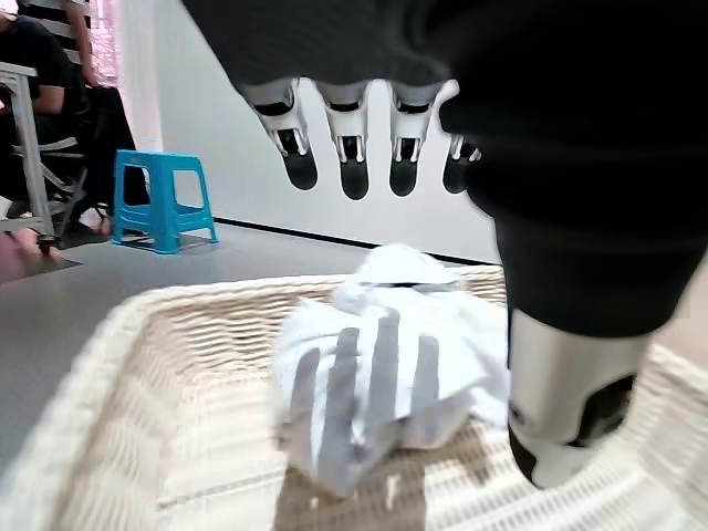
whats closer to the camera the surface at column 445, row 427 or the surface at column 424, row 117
the surface at column 424, row 117
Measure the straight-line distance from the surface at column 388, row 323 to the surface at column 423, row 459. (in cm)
8.0 centimeters
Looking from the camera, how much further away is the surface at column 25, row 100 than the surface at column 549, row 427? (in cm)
107.7 centimeters
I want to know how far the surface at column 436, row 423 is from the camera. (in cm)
17.3 centimeters
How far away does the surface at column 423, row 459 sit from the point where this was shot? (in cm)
19.8 centimeters
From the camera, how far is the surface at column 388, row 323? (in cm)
19.9 centimeters
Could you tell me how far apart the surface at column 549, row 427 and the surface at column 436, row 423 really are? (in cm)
10.8 centimeters
